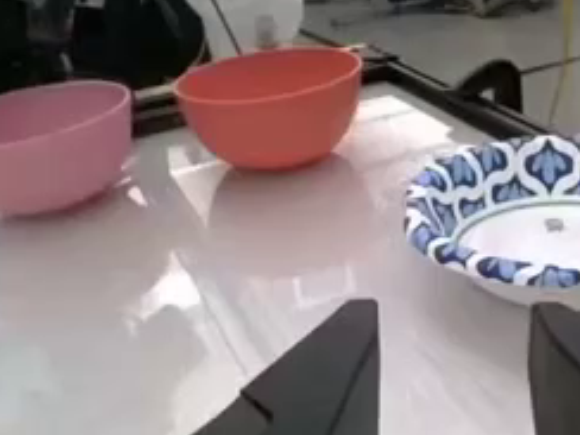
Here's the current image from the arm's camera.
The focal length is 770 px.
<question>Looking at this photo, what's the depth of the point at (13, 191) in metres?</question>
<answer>Approximately 0.575m.</answer>
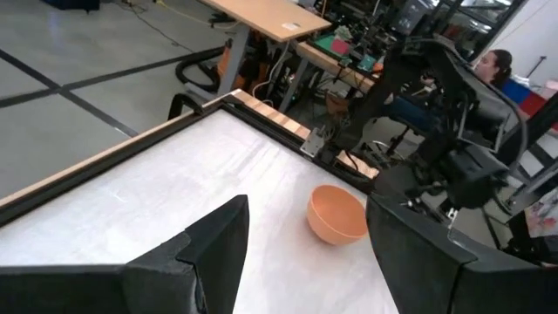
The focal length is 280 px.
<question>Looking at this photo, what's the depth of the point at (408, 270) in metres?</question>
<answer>Approximately 0.077m.</answer>
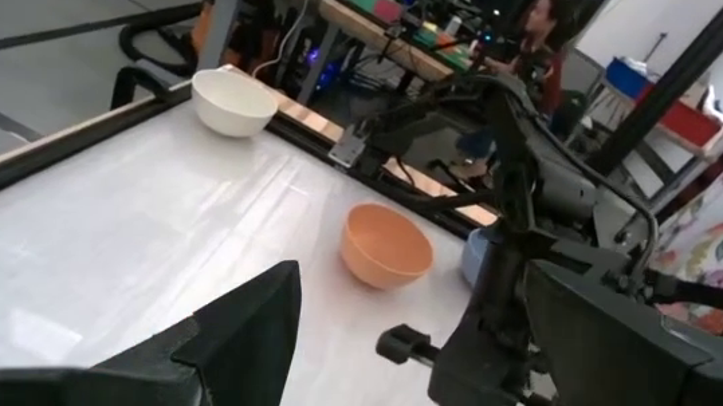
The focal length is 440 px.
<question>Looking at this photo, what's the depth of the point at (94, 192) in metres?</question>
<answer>Approximately 0.577m.</answer>
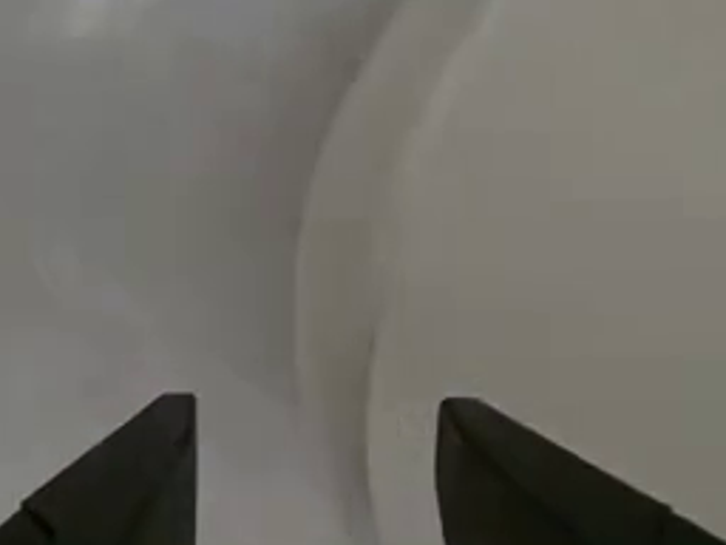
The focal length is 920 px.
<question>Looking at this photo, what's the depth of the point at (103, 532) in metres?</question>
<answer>Approximately 0.068m.</answer>
